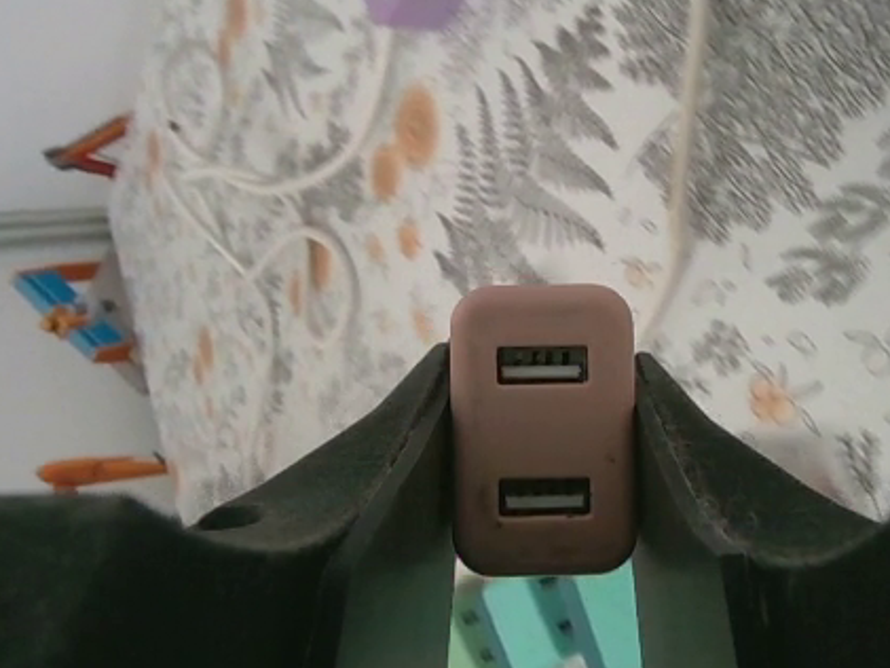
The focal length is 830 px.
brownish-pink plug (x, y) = (542, 485)
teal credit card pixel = no teal credit card visible
